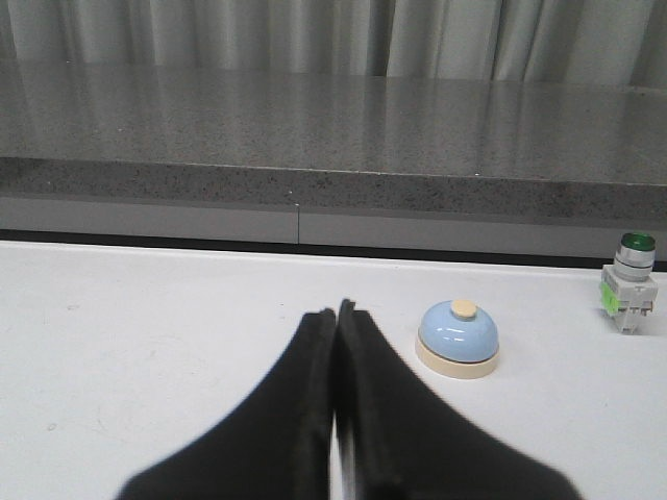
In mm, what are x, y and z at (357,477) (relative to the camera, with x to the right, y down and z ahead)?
(3, 36, 73)

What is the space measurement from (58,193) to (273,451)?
0.55 m

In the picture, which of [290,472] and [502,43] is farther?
[502,43]

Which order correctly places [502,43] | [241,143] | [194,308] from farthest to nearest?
[502,43], [241,143], [194,308]

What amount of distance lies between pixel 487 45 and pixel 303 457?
3.569 ft

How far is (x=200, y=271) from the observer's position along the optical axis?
1.678 feet

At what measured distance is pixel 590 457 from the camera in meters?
0.32

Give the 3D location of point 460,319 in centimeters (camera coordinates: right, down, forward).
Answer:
(9.4, 6.9, 38.5)

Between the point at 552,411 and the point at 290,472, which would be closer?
the point at 290,472

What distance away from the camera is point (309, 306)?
1.513 feet

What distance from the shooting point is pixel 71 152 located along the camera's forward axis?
1.752ft

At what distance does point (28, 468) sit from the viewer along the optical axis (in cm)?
30.1

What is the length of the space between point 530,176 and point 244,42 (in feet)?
2.50

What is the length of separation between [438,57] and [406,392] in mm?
1082

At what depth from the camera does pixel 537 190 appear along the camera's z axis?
499 mm

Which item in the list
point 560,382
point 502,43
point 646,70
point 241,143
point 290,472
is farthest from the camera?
point 646,70

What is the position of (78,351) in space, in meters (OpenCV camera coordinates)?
(-0.197, 0.096, 0.398)

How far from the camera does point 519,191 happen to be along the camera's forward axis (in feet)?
1.64

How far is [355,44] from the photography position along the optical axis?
3.490 feet

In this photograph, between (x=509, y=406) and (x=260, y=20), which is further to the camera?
(x=260, y=20)

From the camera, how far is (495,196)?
1.656 feet

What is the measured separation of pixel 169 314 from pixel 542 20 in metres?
0.93

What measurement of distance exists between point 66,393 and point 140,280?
14.9 centimetres
